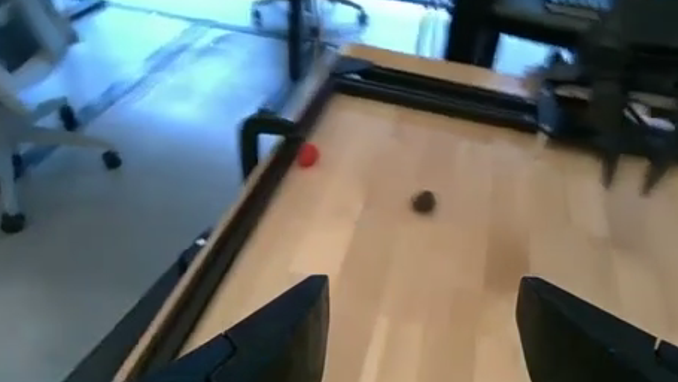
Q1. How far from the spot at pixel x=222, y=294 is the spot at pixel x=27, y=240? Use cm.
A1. About 149.9 cm.

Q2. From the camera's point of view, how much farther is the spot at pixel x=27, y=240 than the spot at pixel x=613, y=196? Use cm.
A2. Something like 106.6 cm.

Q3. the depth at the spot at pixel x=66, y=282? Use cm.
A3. Depth: 152.3 cm.

